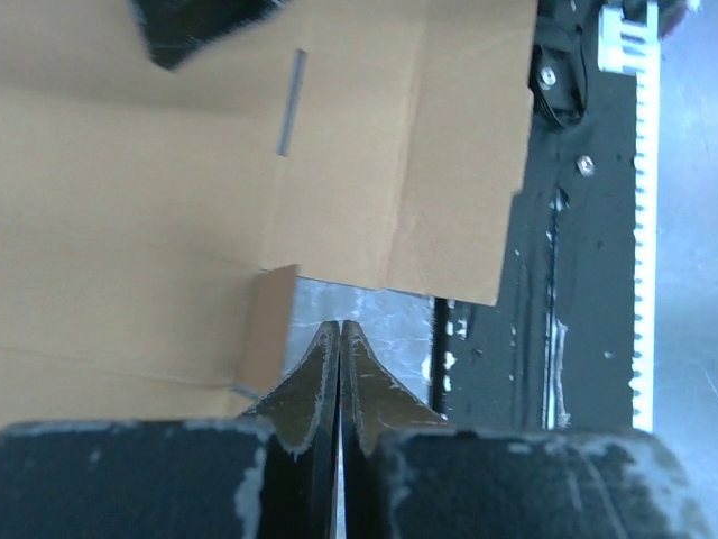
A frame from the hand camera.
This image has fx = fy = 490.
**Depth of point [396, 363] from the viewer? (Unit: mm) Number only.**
256

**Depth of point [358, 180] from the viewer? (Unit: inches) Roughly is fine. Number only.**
10

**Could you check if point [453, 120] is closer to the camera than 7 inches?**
no

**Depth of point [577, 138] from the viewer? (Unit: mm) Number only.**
285

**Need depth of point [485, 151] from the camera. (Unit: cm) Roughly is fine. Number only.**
27

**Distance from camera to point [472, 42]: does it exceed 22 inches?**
no

